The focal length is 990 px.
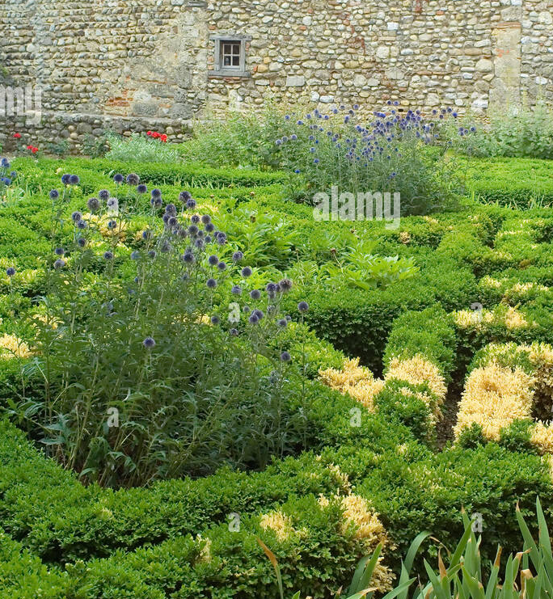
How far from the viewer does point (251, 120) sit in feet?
47.6

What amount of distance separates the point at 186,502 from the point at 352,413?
0.97 meters

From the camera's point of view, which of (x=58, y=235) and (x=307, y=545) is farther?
(x=58, y=235)

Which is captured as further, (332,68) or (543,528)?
(332,68)

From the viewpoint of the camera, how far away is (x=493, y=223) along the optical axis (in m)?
8.52

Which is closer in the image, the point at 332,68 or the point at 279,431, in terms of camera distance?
the point at 279,431

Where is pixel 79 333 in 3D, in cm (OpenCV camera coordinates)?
(-81, 14, 419)

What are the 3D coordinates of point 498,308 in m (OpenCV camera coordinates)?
(1.33, 0.05, 5.86)

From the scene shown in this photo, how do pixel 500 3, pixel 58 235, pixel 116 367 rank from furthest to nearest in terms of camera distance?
pixel 500 3
pixel 58 235
pixel 116 367

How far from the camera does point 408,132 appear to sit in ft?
31.1

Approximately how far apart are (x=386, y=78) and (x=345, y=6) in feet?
4.15

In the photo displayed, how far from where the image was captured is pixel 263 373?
441 centimetres

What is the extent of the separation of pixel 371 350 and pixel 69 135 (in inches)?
443

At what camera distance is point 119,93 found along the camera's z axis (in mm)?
16163

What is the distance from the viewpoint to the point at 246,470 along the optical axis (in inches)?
164

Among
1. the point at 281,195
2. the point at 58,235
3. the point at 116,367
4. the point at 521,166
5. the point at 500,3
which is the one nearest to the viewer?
the point at 116,367

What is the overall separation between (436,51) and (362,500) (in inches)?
477

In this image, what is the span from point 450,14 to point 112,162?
5800 millimetres

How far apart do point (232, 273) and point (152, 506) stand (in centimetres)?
254

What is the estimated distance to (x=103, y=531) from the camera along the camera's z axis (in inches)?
139

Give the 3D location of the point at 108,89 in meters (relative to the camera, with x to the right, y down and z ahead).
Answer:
(-2.72, -3.43, 16.22)

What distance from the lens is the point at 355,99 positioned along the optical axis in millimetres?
15179

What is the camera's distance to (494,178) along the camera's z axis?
34.5ft
